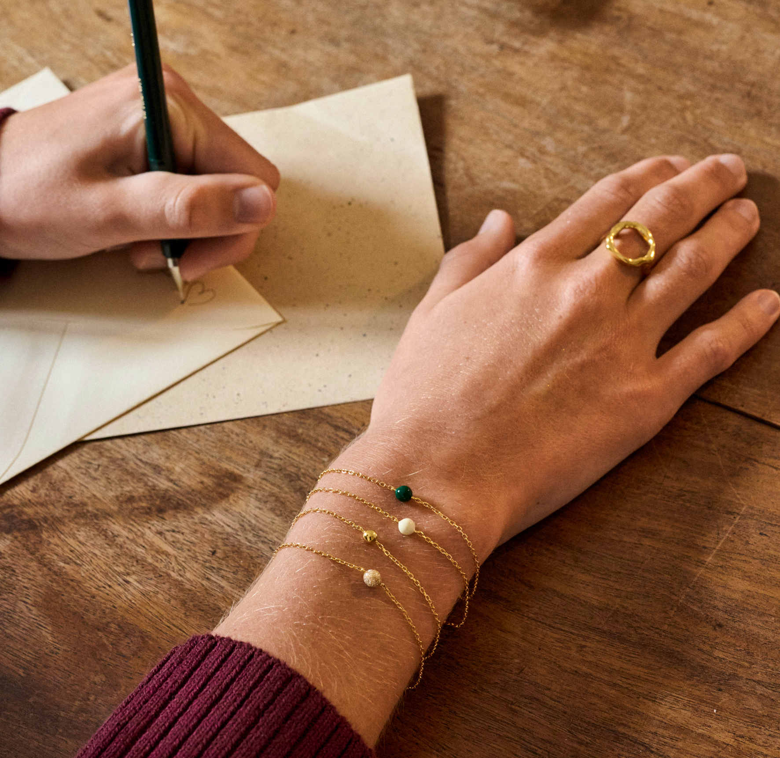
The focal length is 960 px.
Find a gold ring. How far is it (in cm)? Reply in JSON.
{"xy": [644, 237], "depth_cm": 35.8}
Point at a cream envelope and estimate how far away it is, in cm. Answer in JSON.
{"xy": [324, 259], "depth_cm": 38.6}
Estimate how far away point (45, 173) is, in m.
0.36
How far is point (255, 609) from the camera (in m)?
0.29
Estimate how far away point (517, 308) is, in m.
0.35
